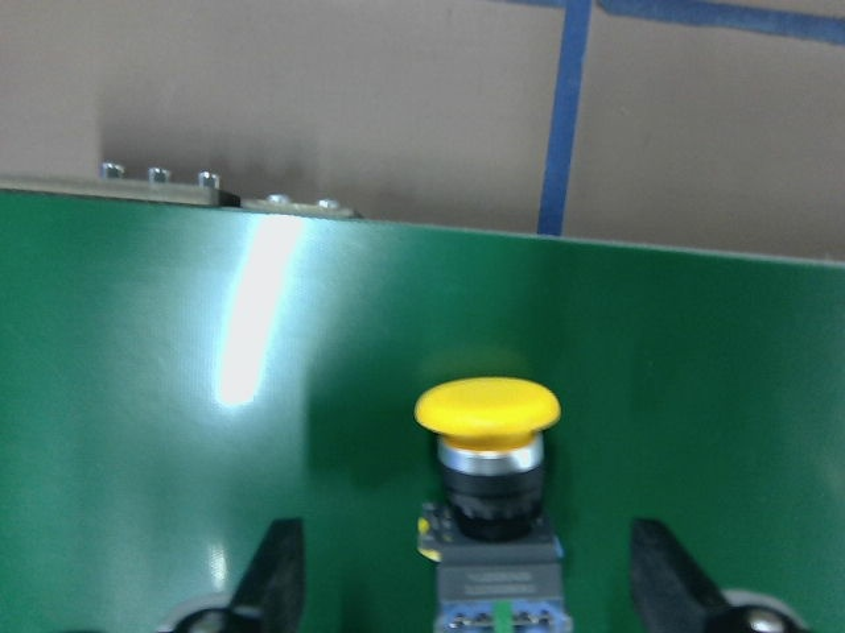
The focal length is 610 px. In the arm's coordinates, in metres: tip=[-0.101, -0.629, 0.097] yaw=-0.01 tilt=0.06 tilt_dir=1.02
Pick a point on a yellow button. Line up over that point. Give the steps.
Yellow button: at (482, 414)
Going straight down, the gripper lands at: (468, 515)
Offset right in the image ≈ 0.004 m
Offset up in the image ≈ 0.029 m
Image right, in the arm's axes = (cos(yaw), sin(yaw)) = (cos(-0.01), sin(-0.01)) = (1.000, -0.010)
Image up, in the arm's axes = (-sin(yaw), cos(yaw)) = (0.010, 1.000)
Move = offset right × image right + offset up × image up = 0.004 × (1.000, -0.010) + 0.029 × (0.010, 1.000) = (0.004, 0.029) m
Goal = tip + move = (-0.101, -0.629) + (0.004, 0.029) = (-0.097, -0.600) m
Distance to move = √(0.004² + 0.029²) = 0.029 m
Lined up before moving (within 0.02 m)? 0.029 ≥ 0.02, so no
